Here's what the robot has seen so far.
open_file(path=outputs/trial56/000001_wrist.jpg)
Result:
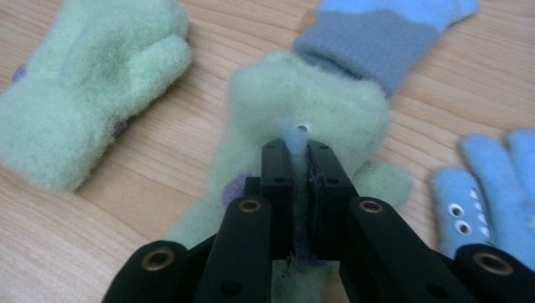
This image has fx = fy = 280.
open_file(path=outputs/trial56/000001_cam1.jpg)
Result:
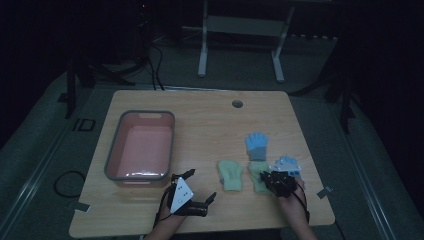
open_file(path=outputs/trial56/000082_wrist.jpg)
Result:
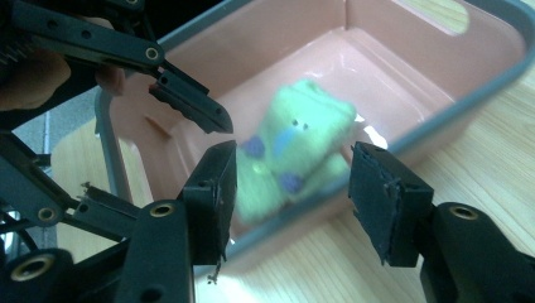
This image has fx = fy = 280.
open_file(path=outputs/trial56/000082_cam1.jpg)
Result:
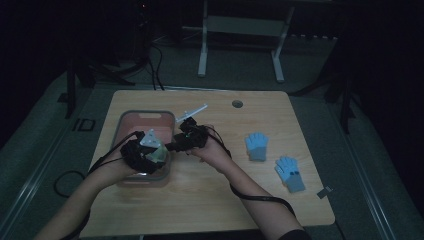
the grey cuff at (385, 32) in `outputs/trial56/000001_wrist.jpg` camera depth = 15 cm.
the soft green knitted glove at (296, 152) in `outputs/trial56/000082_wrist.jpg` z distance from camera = 19 cm.
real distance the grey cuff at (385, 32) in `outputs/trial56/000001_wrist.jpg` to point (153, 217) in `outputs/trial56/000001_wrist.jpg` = 15 cm.
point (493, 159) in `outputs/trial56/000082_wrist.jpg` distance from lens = 21 cm.
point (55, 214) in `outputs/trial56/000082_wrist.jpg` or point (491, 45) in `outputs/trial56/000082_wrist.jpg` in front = Point (55, 214) in `outputs/trial56/000082_wrist.jpg`.
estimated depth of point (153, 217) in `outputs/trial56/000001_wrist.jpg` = 12 cm.
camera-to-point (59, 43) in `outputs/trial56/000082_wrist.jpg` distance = 8 cm.
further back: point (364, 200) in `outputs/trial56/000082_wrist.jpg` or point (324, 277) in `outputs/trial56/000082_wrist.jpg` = Point (324, 277) in `outputs/trial56/000082_wrist.jpg`.
